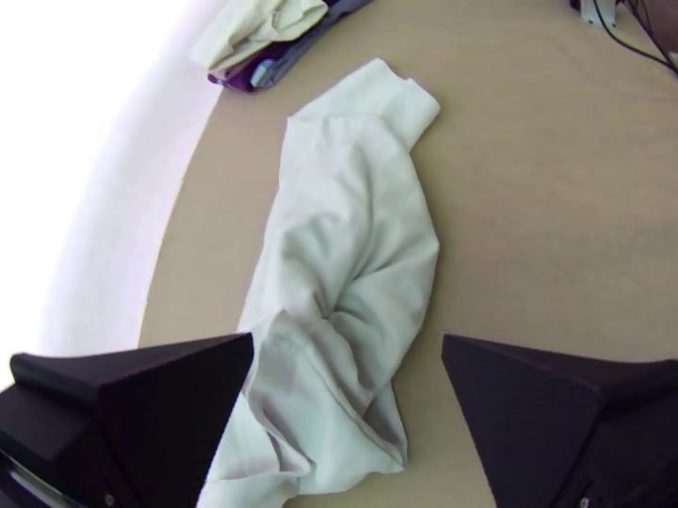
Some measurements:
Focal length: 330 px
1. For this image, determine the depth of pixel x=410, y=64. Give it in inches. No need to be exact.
14 inches
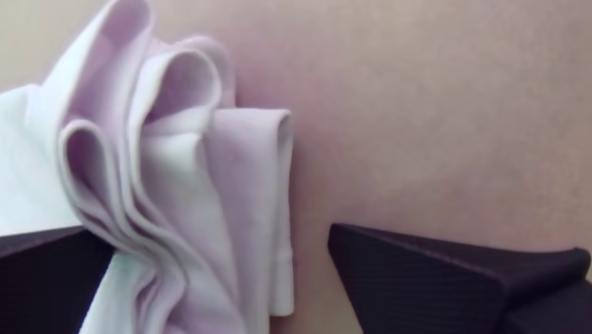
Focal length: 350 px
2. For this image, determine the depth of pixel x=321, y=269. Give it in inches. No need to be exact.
5 inches
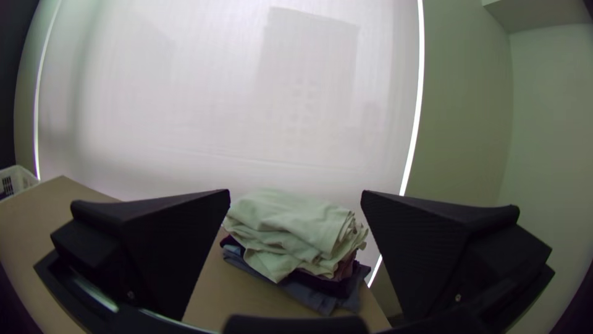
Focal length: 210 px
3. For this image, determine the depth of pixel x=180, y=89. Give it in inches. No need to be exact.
23 inches
